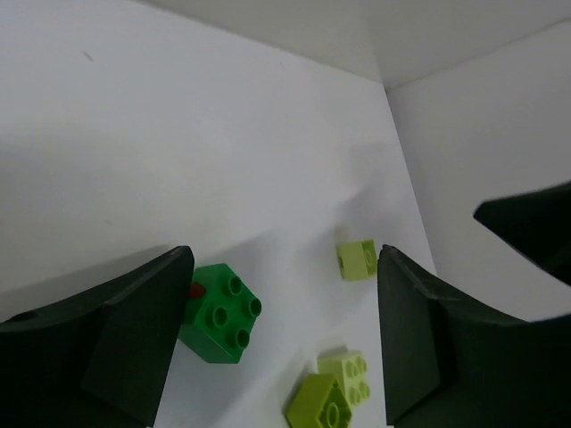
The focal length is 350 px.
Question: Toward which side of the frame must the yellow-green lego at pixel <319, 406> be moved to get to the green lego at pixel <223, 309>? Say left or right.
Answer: Left.

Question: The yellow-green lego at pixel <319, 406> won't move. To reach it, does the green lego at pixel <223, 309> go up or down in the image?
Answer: Down.

